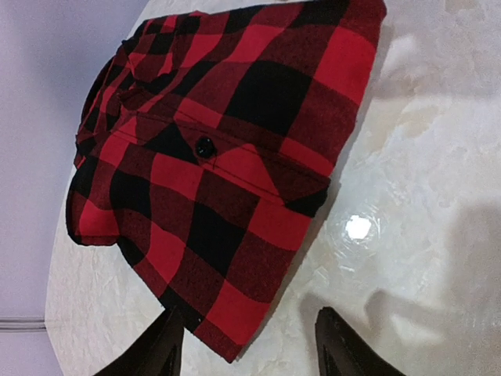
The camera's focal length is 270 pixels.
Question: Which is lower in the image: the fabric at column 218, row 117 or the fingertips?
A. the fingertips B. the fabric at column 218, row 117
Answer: A.

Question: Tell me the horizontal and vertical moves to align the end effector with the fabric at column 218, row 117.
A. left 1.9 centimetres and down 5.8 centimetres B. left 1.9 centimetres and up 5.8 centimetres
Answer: B.

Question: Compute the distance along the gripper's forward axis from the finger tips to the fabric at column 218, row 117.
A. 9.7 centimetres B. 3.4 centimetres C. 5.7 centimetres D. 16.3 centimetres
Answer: A.

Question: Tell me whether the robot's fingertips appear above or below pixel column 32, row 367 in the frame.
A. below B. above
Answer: B.

